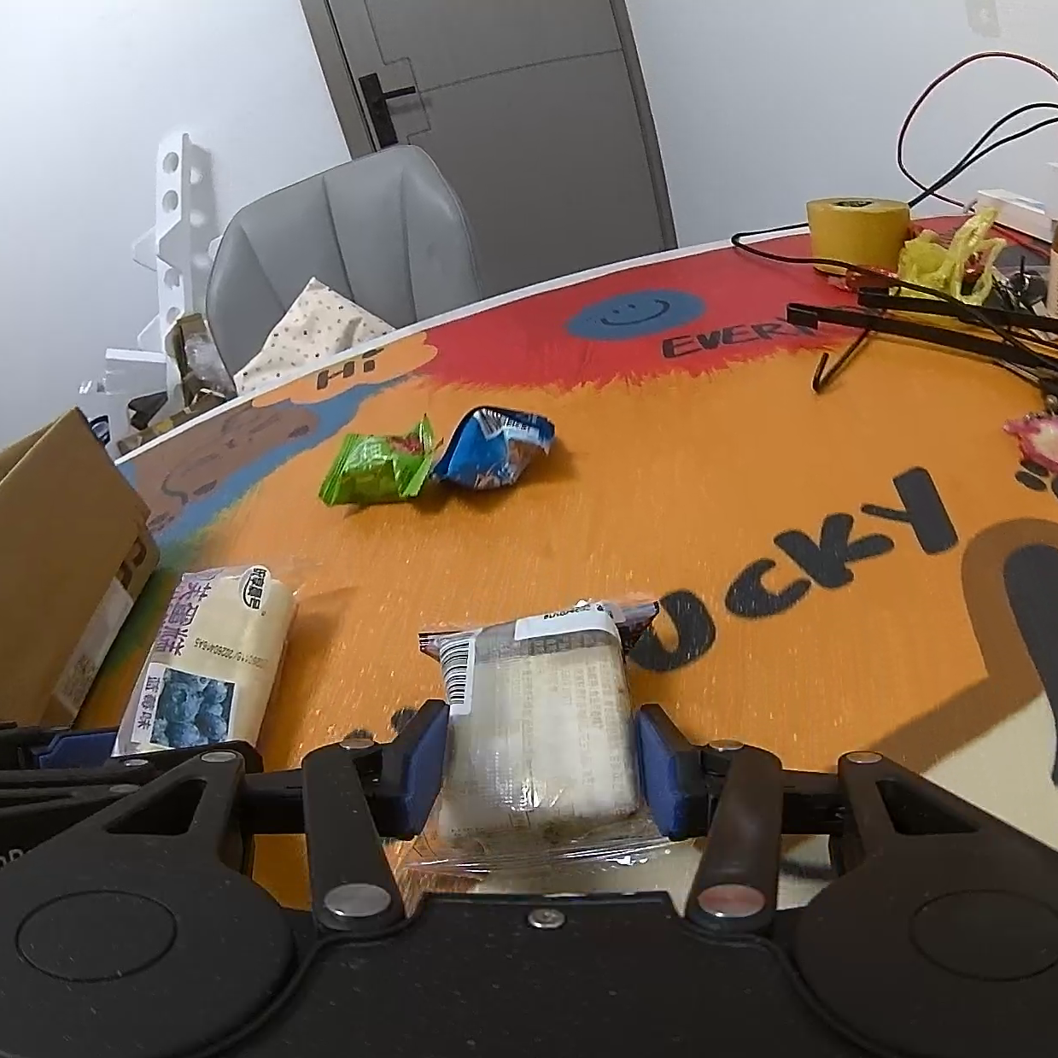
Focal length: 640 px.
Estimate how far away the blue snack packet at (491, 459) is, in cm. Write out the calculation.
Actual size ≈ 3.5 cm
Endpoints: (484, 488), (505, 409)
Size in the image = √((505 - 484)² + (488 - 409)²) = 82 px
Distance from the camera = focal length · actual size / size in the image = 640 · 3.5 / 82 = 27.3 cm
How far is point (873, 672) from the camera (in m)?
0.165
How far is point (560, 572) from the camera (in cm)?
23.0
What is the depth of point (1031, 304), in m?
0.298
